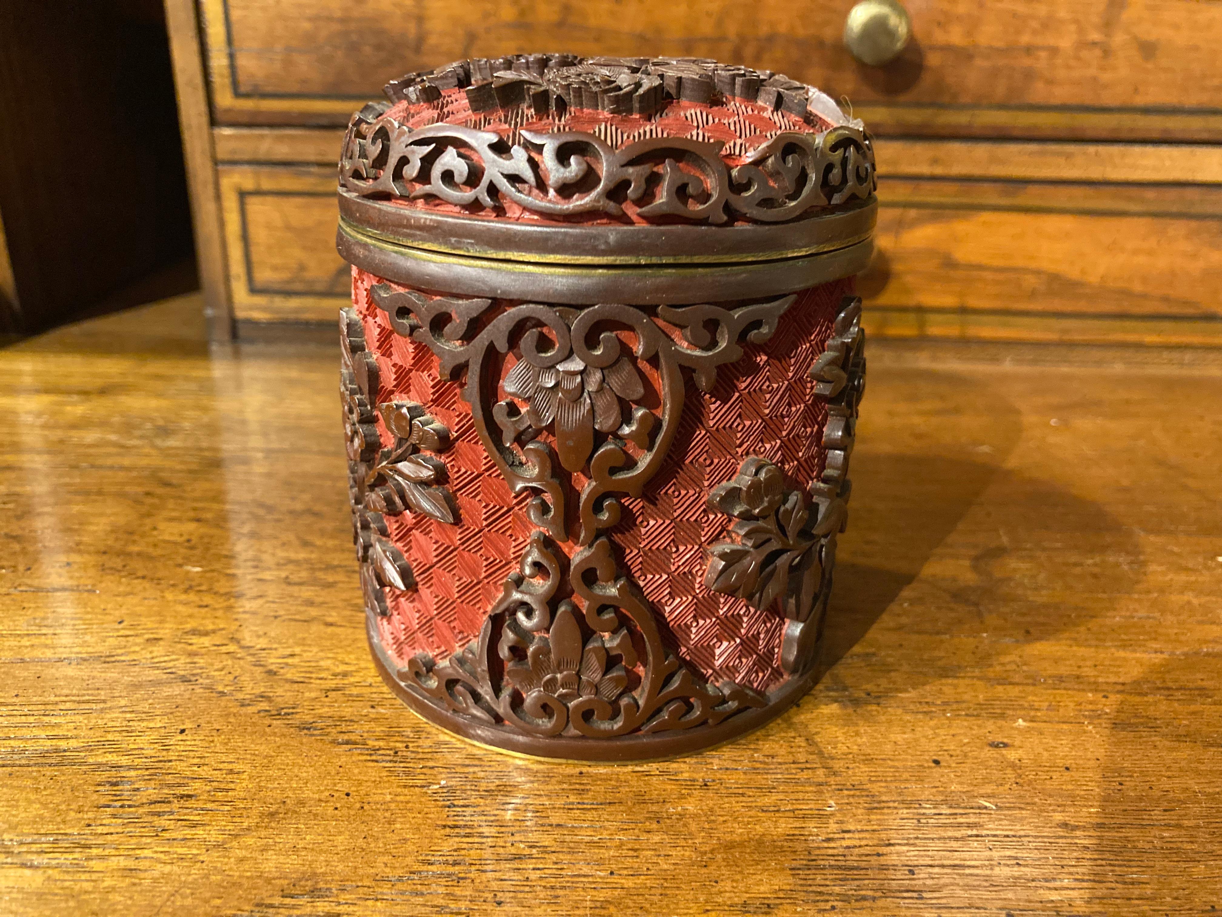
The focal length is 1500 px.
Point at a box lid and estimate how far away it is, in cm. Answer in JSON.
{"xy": [606, 176], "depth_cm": 23.0}
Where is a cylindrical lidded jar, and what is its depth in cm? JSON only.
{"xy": [601, 393], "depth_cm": 24.0}
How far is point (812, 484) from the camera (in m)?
0.27
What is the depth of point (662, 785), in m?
0.26
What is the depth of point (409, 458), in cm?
25.9
